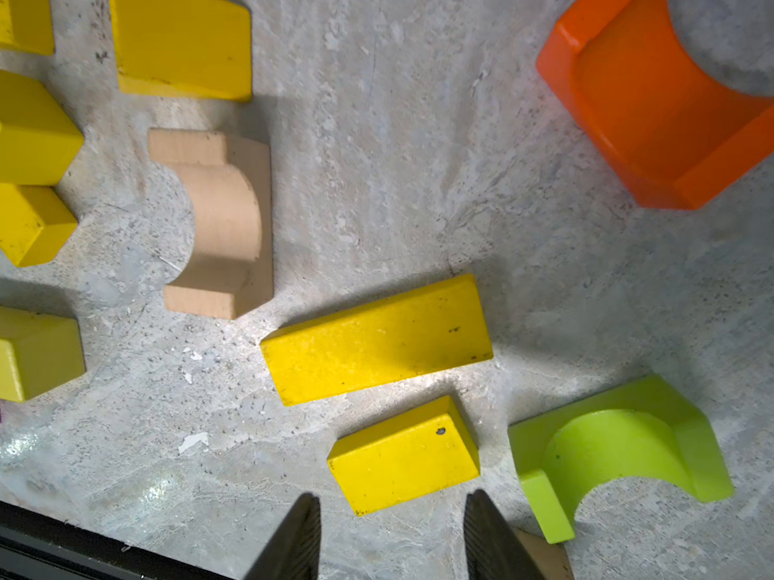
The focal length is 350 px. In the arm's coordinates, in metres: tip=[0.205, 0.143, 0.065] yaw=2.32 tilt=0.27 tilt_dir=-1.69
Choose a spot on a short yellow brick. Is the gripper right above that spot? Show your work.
Short yellow brick: at (403, 455)
Going straight down, the gripper lands at: (409, 392)
Offset right in the image ≈ 0.000 m
Offset up in the image ≈ -0.021 m
Image right, in the arm's axes = (cos(yaw), sin(yaw)) = (cos(2.32), sin(2.32)) = (-0.681, 0.732)
Image up, in the arm's axes = (-sin(yaw), cos(yaw)) = (-0.732, -0.681)
Move = offset right × image right + offset up × image up = 0.000 × (-0.681, 0.732) + (-0.021) × (-0.732, -0.681) = (0.015, 0.014) m
Goal = tip + move = (0.205, 0.143) + (0.015, 0.014) = (0.220, 0.157) m
Distance to move = √(0.015² + 0.014²) = 0.021 m
Lined up (within 0.02 m)? 0.021 ≥ 0.02, so no
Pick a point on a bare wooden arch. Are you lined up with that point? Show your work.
Bare wooden arch: at (221, 223)
Going straight down, the gripper lands at: (409, 392)
Offset right in the image ≈ -0.073 m
Offset up in the image ≈ 0.068 m
Image right, in the arm's axes = (cos(yaw), sin(yaw)) = (cos(2.32), sin(2.32)) = (-0.681, 0.732)
Image up, in the arm's axes = (-sin(yaw), cos(yaw)) = (-0.732, -0.681)
Move = offset right × image right + offset up × image up = -0.073 × (-0.681, 0.732) + 0.068 × (-0.732, -0.681) = (0.000, -0.100) m
Goal = tip + move = (0.205, 0.143) + (0.000, -0.100) = (0.205, 0.043) m
Distance to move = √(0.000² + (-0.100)²) = 0.100 m
Lined up (within 0.02 m)? 0.100 ≥ 0.02, so no
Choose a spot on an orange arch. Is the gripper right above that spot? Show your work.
Orange arch: at (660, 109)
Going straight down, the gripper lands at: (409, 392)
Offset right in the image ≈ 0.073 m
Offset up in the image ≈ 0.102 m
Image right, in the arm's axes = (cos(yaw), sin(yaw)) = (cos(2.32), sin(2.32)) = (-0.681, 0.732)
Image up, in the arm's axes = (-sin(yaw), cos(yaw)) = (-0.732, -0.681)
Move = offset right × image right + offset up × image up = 0.073 × (-0.681, 0.732) + 0.102 × (-0.732, -0.681) = (-0.124, -0.016) m
Goal = tip + move = (0.205, 0.143) + (-0.124, -0.016) = (0.081, 0.127) m
Distance to move = √((-0.124)² + (-0.016)²) = 0.125 m
Lined up (within 0.02 m)? 0.125 ≥ 0.02, so no
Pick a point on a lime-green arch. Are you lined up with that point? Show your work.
Lime-green arch: at (618, 449)
Going straight down, the gripper lands at: (409, 392)
Offset right in the image ≈ 0.082 m
Offset up in the image ≈ -0.008 m
Image right, in the arm's axes = (cos(yaw), sin(yaw)) = (cos(2.32), sin(2.32)) = (-0.681, 0.732)
Image up, in the arm's axes = (-sin(yaw), cos(yaw)) = (-0.732, -0.681)
Move = offset right × image right + offset up × image up = 0.082 × (-0.681, 0.732) + (-0.008) × (-0.732, -0.681) = (-0.050, 0.065) m
Goal = tip + move = (0.205, 0.143) + (-0.050, 0.065) = (0.155, 0.208) m
Distance to move = √((-0.050)² + 0.065²) = 0.082 m
Lined up (within 0.02 m)? 0.082 ≥ 0.02, so no
